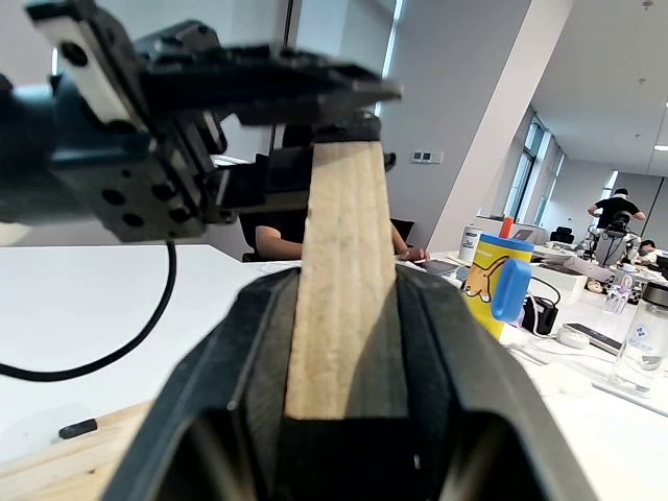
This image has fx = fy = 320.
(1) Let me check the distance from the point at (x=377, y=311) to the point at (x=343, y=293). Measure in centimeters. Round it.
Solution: 1 cm
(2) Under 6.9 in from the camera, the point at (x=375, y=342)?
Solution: yes
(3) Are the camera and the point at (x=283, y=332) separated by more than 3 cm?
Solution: yes
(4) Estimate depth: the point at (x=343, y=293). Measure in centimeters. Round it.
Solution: 9 cm
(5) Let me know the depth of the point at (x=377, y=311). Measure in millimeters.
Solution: 82 mm
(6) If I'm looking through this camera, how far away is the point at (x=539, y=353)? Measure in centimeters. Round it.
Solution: 61 cm
